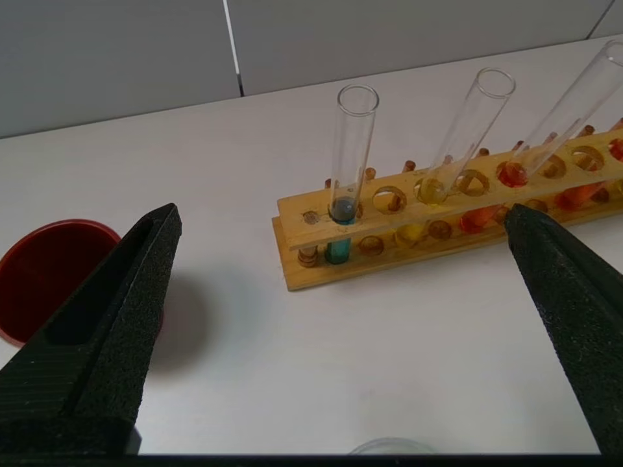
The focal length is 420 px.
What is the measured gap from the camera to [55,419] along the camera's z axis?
63mm

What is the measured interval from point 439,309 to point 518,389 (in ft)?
0.258

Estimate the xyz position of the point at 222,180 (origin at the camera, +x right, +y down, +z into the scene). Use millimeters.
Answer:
(-82, -49, 388)

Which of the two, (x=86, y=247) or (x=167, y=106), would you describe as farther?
(x=167, y=106)

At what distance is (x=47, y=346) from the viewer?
0.244 feet

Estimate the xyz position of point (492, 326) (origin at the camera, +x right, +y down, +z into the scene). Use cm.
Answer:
(14.3, 7.3, 32.9)

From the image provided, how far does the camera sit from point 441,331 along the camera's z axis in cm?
32.7

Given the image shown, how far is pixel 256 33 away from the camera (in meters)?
0.373

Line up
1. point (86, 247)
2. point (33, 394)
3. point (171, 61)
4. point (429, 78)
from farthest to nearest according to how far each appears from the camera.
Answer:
point (429, 78)
point (171, 61)
point (86, 247)
point (33, 394)

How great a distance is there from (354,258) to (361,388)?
100 millimetres

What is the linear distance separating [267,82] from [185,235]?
0.594 ft

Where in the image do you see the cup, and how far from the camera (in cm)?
[38, 279], 27.2 cm

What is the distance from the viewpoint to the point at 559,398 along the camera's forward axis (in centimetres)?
30.4

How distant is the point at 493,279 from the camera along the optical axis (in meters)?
0.348

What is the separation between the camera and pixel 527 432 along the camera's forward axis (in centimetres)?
29.3

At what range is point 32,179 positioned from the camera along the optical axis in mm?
386

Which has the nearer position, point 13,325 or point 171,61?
point 13,325

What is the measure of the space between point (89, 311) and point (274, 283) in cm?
26.0
